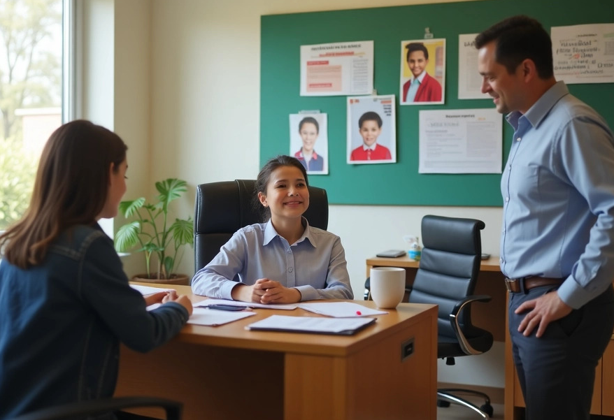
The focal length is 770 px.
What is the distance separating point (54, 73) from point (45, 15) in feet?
1.11

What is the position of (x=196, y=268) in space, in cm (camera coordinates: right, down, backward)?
(-42, 23, -294)

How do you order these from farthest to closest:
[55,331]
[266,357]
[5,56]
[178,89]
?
[178,89]
[5,56]
[266,357]
[55,331]

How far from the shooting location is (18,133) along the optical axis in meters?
4.27

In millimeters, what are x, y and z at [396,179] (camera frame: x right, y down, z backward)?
(516, -173, -4407)

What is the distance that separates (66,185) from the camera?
5.39 feet

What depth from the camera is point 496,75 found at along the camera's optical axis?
6.78ft

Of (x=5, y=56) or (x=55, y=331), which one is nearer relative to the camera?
(x=55, y=331)

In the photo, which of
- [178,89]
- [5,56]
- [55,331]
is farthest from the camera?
[178,89]

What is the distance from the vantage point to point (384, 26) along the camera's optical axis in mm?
4405

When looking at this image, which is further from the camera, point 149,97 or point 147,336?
point 149,97

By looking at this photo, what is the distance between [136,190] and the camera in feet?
15.9

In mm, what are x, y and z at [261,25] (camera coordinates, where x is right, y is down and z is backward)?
(-276, -1127, -4662)

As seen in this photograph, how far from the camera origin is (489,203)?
13.8 feet

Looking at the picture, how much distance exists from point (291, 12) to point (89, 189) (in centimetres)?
320

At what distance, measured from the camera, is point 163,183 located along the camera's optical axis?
4.78 m

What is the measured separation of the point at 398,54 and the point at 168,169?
1663 millimetres

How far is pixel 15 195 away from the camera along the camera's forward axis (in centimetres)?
427

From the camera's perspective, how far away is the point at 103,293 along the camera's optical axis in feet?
5.17

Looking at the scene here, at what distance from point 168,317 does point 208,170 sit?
10.4 ft

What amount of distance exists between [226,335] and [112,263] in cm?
30

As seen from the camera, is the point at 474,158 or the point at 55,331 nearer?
the point at 55,331

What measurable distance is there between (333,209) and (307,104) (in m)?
0.65
